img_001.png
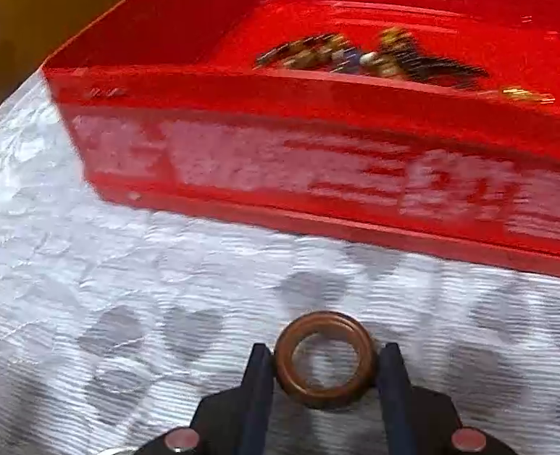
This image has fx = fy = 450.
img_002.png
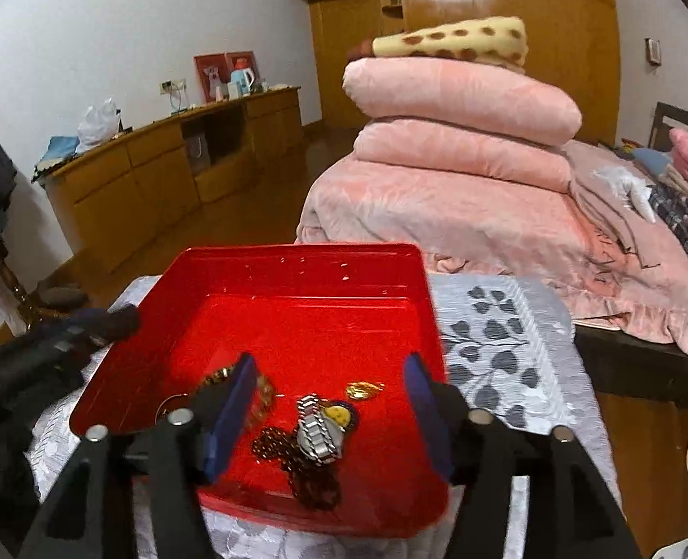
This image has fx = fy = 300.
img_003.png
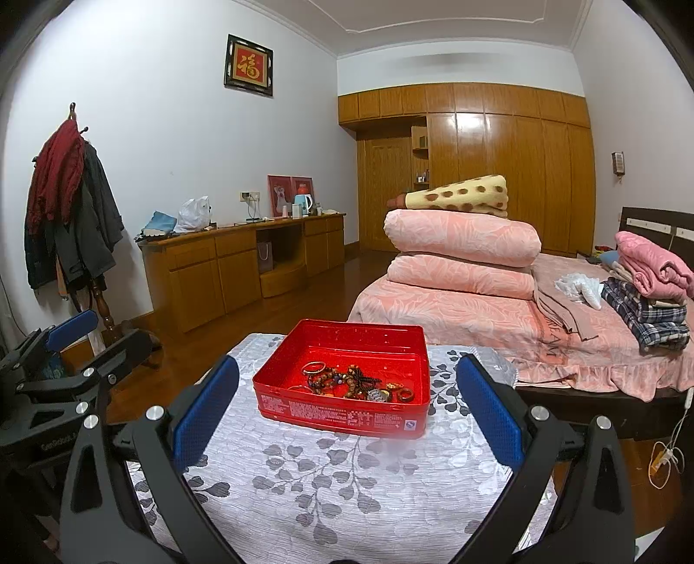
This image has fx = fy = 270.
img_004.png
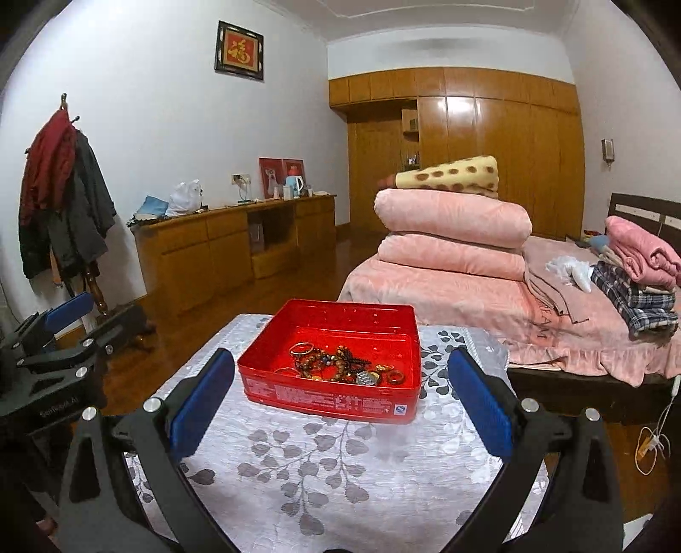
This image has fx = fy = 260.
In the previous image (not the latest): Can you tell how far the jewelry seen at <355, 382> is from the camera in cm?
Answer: 43.4 cm or so.
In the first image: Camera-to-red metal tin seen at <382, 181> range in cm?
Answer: About 13.4 cm from the camera.
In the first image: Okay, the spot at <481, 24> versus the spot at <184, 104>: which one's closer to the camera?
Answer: The spot at <184, 104> is closest.
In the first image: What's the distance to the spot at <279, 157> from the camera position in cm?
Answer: 14.0 cm, roughly.
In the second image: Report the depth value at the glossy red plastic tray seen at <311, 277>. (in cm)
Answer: Somewhere near 30.2 cm.
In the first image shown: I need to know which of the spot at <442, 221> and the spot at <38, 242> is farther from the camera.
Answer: The spot at <38, 242> is deeper.
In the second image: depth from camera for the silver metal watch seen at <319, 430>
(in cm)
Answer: 18.0 cm, roughly.
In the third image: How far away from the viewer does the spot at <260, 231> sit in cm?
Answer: Roughly 212.3 cm from the viewpoint.
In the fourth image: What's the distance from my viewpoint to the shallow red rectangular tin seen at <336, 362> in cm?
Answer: I'd say 42.1 cm.
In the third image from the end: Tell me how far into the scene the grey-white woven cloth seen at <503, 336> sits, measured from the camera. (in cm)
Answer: Close to 25.7 cm.
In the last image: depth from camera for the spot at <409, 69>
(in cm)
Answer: Depth: 259.4 cm.
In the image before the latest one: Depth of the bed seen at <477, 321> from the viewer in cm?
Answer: I'd estimate 79.4 cm.
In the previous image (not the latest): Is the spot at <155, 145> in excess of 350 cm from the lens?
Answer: no
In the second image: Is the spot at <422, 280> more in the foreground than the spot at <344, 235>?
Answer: yes
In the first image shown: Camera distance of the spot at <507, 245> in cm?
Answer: Close to 13.7 cm.
